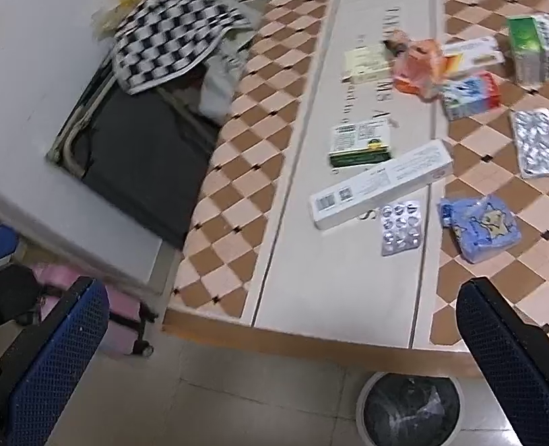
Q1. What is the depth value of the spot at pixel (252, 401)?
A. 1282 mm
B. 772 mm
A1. A

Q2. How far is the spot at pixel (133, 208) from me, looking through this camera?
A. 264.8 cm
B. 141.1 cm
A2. B

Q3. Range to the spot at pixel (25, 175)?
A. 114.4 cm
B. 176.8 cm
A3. A

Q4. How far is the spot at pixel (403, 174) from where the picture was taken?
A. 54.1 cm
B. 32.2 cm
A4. A

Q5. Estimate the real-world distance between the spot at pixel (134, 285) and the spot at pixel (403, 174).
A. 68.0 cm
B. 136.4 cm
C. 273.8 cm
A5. B

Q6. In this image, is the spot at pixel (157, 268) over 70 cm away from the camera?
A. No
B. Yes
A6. B

